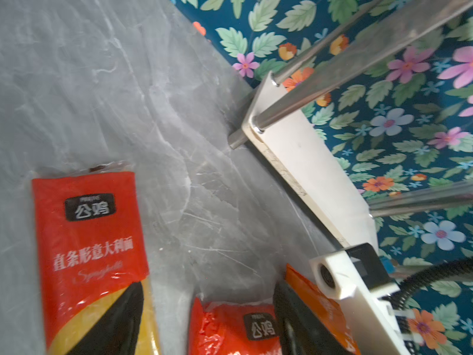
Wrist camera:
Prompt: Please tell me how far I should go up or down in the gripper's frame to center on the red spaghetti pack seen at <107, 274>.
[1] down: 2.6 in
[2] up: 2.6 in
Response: [1]

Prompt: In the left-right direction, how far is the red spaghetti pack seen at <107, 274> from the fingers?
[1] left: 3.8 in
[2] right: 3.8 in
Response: [1]

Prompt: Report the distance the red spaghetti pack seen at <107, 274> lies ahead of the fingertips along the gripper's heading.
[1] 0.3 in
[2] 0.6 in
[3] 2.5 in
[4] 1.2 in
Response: [3]

